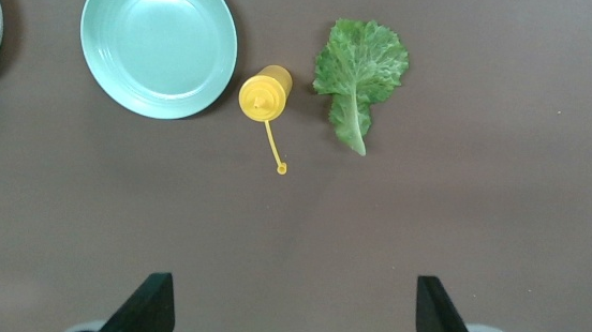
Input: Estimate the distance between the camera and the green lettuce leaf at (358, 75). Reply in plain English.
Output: I'd say 0.535 m.
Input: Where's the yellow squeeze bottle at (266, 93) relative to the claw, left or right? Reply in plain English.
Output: Left, no doubt.
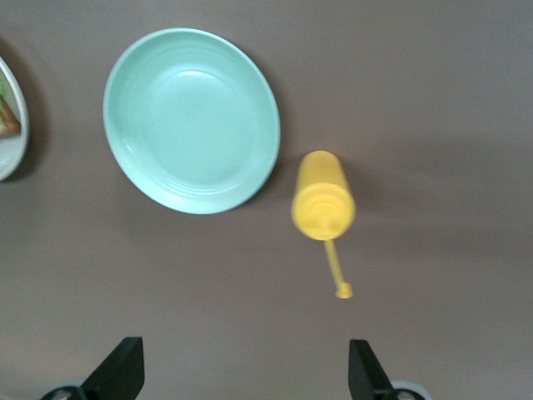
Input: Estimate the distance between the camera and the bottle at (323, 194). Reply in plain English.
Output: I'd say 0.268 m.
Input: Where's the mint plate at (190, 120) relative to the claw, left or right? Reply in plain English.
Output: Left, no doubt.
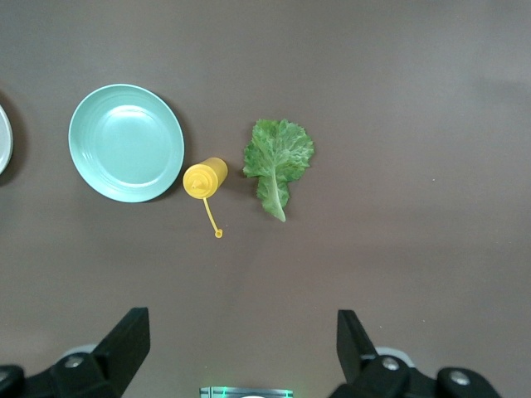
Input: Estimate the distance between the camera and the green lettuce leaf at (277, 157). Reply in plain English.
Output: I'd say 0.547 m.
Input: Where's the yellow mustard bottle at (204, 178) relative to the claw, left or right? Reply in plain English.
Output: Left, no doubt.
